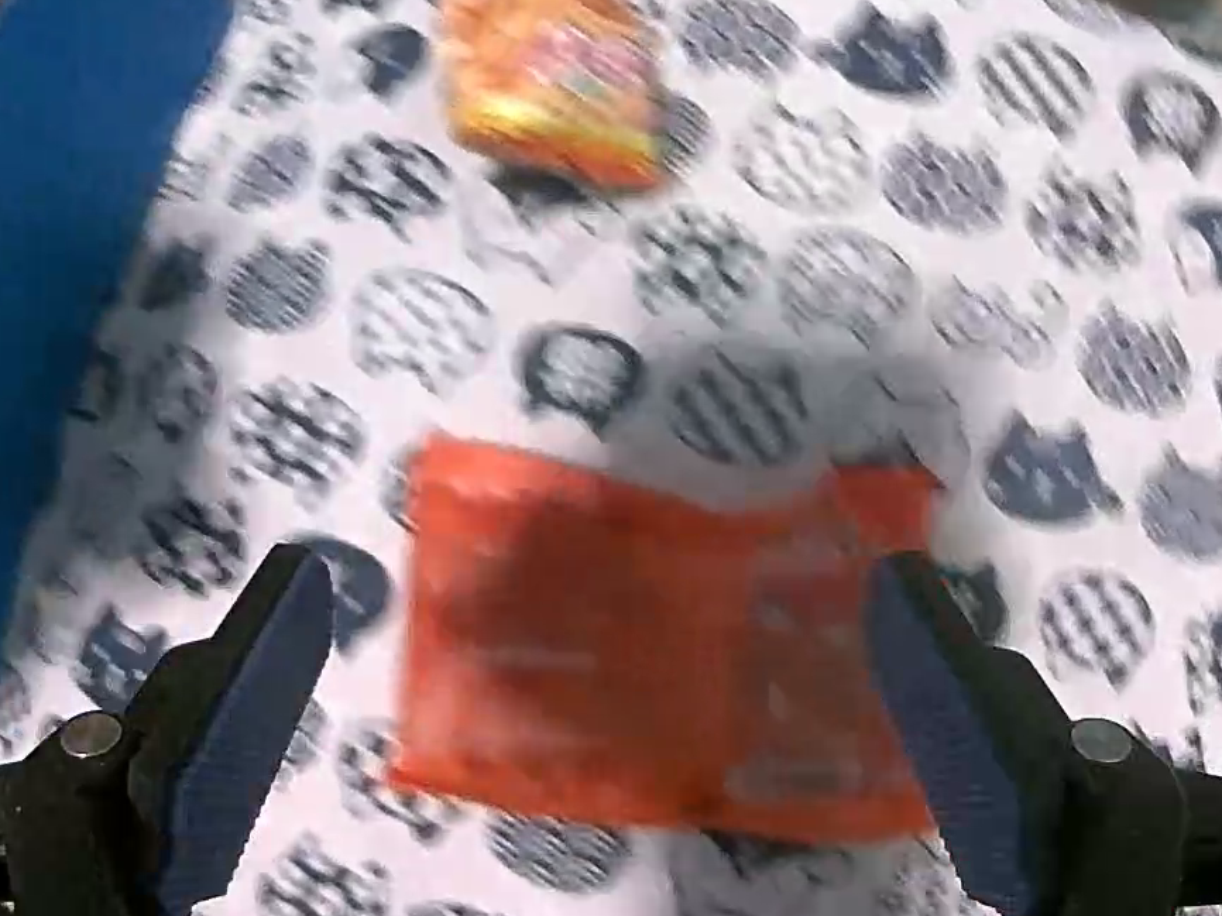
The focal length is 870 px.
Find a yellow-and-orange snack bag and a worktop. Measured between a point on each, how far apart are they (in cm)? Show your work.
Yellow-and-orange snack bag: at (553, 71), depth ≈ 23.1 cm
Worktop: at (1128, 275), depth ≈ 25.0 cm
Gap across the image ≈ 19.5 cm
Depth gap = 25.0 - 23.1 = 1.9 cm
Distance = √(gap across the image² + depth gap²) = √(19.5² + 1.9²) = 19.6 cm
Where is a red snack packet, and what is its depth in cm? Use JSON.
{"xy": [655, 657], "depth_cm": 20.6}
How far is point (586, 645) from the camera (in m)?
0.21
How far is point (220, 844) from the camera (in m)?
0.07
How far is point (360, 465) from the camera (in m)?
0.26
